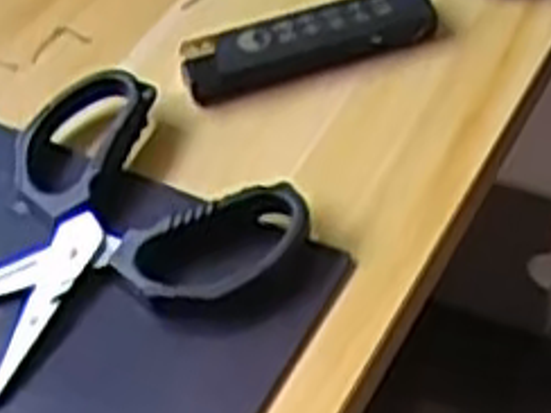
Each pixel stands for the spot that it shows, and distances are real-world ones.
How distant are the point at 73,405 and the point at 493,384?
978mm

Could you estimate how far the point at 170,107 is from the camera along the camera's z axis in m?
0.374

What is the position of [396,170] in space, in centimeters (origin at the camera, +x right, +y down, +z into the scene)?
(3.4, -1.0, 35.1)

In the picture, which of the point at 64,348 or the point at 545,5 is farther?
the point at 545,5

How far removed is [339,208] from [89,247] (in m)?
0.066

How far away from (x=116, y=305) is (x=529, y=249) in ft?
3.028

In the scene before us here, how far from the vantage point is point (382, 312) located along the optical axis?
325mm

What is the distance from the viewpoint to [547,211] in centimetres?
116.0

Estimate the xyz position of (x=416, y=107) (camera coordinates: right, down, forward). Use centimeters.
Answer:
(4.1, -2.9, 36.4)

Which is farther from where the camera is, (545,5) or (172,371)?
(545,5)

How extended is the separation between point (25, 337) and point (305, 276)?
72 millimetres

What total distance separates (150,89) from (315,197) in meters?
0.063

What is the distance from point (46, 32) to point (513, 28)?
146 mm

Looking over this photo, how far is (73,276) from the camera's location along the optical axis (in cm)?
33.3

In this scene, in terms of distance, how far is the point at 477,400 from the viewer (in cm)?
123.8

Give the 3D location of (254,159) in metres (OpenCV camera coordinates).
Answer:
(-0.006, -0.013, 0.352)

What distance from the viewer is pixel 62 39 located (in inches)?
15.64

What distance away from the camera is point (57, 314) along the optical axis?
0.329 metres

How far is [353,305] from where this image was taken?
0.327 m

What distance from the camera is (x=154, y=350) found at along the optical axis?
12.74 inches
